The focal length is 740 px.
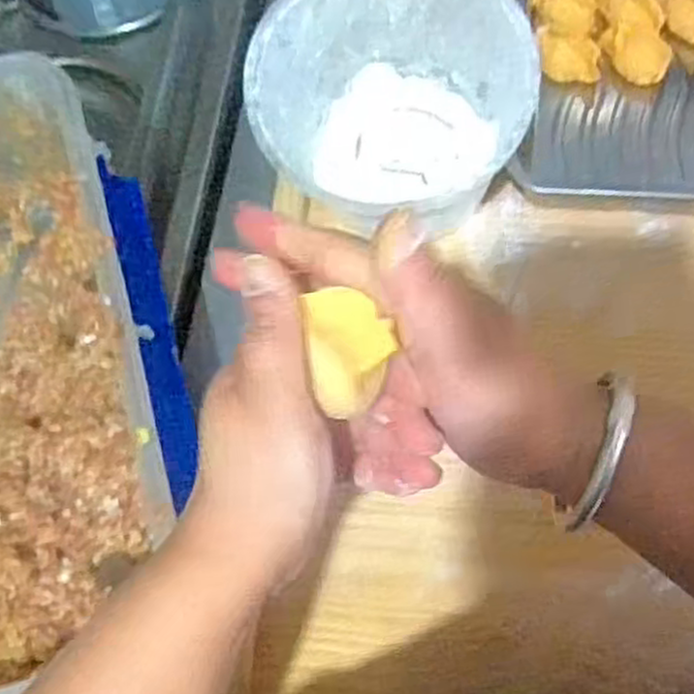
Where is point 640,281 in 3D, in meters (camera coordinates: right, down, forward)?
(0.194, -0.040, 0.481)

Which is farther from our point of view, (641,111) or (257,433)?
(641,111)

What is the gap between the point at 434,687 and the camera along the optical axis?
1.393 feet

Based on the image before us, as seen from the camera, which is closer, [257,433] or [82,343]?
[257,433]

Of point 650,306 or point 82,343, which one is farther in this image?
point 82,343

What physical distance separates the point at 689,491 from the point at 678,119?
35.1 centimetres

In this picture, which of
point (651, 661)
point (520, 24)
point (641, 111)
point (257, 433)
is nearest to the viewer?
point (257, 433)

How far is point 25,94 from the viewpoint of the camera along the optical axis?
0.54m

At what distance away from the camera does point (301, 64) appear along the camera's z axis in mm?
519

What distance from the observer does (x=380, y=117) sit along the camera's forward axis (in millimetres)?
562

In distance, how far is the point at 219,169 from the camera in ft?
2.02

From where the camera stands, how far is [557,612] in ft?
1.39

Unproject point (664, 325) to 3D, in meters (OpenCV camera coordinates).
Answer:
(0.208, -0.013, 0.472)

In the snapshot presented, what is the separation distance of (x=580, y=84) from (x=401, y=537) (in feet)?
1.11

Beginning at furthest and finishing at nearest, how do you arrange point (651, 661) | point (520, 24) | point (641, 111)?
point (641, 111) > point (520, 24) > point (651, 661)

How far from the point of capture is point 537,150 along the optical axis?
530 mm

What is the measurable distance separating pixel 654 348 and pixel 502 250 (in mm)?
123

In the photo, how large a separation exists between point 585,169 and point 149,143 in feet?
1.09

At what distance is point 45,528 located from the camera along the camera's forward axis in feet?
1.56

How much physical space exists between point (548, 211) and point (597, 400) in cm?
28.4

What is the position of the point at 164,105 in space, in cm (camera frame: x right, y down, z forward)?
(-13.3, -17.6, 64.1)

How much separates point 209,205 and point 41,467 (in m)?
0.23

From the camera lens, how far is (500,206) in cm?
52.3
